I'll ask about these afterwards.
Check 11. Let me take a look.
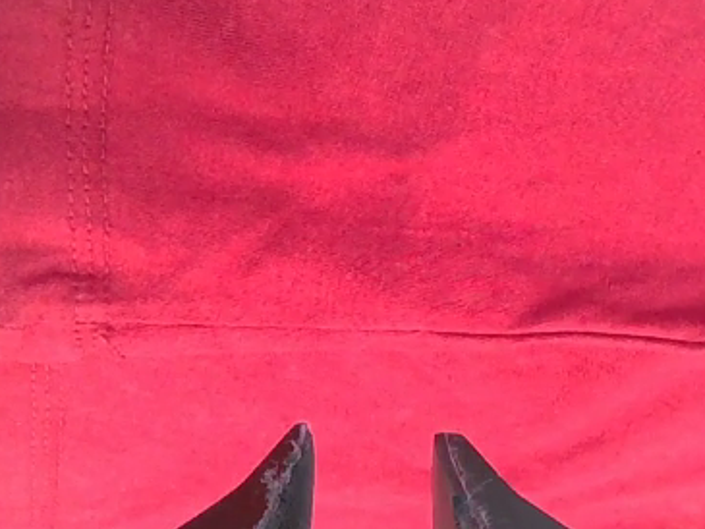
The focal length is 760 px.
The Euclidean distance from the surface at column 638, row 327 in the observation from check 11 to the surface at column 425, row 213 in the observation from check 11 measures 8 centimeters.
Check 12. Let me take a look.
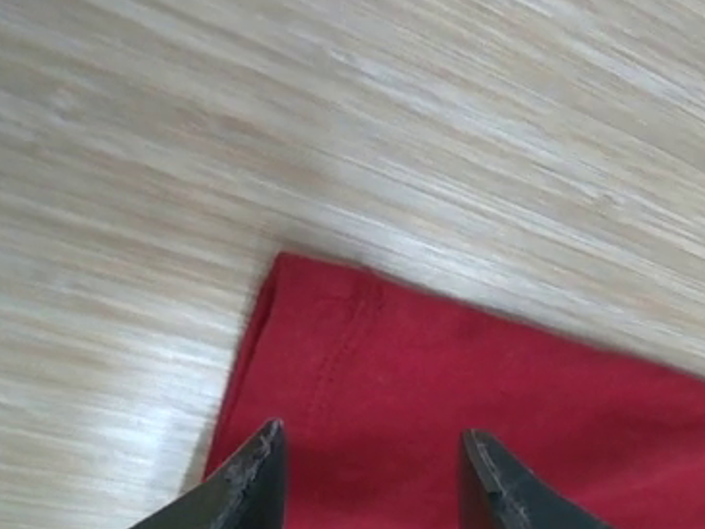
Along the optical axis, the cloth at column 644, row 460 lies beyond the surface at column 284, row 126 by 5 centimeters.
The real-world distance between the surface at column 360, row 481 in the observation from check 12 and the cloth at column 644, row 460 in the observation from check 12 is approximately 9 centimeters.
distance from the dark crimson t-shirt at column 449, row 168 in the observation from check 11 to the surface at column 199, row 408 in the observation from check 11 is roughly 10 centimeters
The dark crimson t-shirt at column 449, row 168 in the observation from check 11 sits 19 centimeters from the camera.
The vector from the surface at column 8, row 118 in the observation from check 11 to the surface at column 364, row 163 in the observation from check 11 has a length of 8 centimeters.
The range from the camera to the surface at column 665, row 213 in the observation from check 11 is 21 centimeters.
